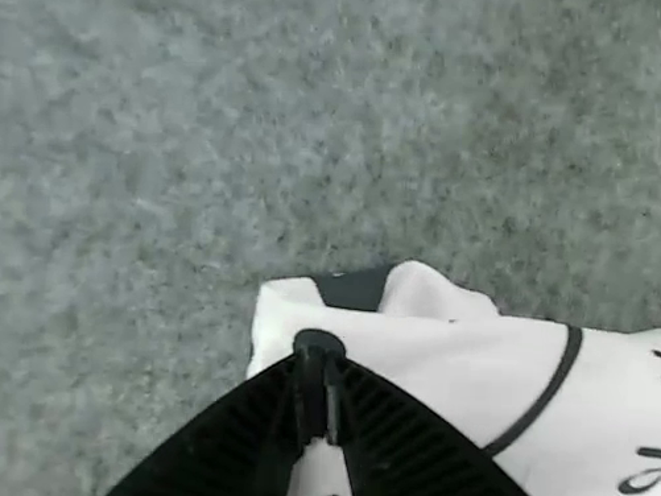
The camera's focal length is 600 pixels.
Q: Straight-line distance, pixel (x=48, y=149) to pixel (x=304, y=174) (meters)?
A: Roughly 0.056 m in a straight line.
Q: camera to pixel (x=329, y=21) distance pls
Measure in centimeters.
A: That's 14.3 cm.
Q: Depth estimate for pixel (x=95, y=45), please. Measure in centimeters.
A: About 13.3 cm.
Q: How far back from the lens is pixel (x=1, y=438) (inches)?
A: It's about 5.2 in away.
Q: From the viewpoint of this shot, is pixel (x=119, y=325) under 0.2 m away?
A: Yes
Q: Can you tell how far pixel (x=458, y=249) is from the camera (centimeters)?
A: Close to 15.4 cm.
